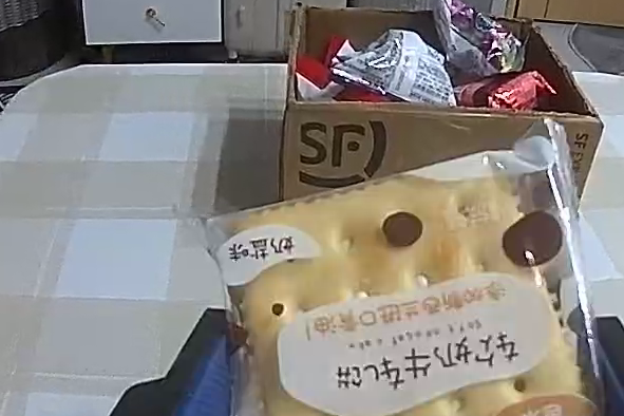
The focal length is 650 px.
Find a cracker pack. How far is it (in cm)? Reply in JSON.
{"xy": [415, 340], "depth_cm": 11.0}
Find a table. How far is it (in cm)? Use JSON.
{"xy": [92, 234], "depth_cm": 48.1}
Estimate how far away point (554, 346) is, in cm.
10.8
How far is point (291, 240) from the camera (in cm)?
12.0
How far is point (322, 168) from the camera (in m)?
0.45
